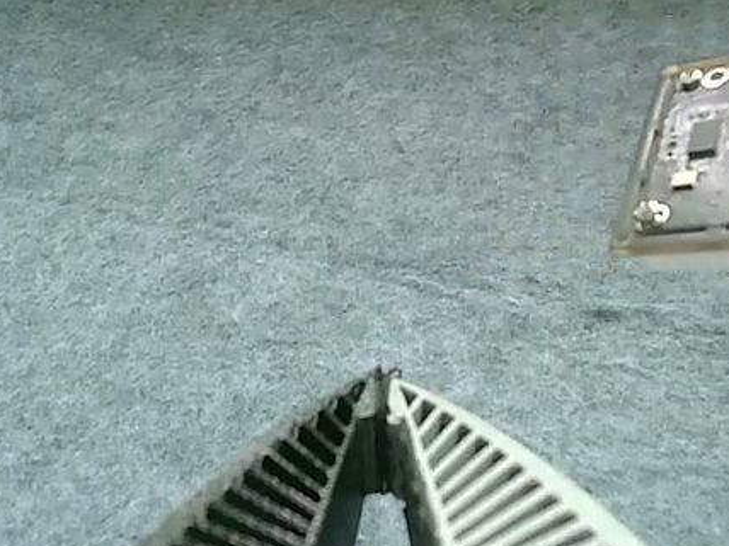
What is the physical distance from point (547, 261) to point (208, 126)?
151 millimetres

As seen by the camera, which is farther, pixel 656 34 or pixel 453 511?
pixel 656 34

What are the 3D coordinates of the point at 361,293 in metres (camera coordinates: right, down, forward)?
(-0.001, 0.006, 0.242)

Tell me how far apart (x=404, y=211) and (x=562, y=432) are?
0.10 metres

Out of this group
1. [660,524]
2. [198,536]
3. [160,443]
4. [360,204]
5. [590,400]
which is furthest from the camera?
[360,204]

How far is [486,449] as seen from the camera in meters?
0.11

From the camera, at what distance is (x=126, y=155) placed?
1.016 feet

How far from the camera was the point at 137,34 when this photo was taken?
0.36 m

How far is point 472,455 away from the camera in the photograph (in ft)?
0.35

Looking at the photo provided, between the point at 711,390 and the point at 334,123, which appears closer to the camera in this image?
the point at 711,390

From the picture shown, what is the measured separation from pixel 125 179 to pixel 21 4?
16.3 centimetres

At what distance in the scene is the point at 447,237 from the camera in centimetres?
24.8

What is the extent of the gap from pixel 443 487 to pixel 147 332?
171 millimetres

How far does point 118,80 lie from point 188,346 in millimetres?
153

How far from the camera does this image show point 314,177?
0.28m

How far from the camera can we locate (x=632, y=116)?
0.26 m

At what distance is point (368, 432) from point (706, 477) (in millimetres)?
109

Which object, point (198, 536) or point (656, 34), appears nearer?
point (198, 536)

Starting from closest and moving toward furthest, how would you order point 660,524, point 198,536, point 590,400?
point 198,536 < point 660,524 < point 590,400

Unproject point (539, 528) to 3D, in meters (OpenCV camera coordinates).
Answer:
(0.021, 0.030, 0.090)

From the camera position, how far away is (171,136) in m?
0.31

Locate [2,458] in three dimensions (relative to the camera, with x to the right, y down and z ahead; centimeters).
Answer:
(-10.5, 5.4, 23.5)

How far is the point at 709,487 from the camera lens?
0.596ft
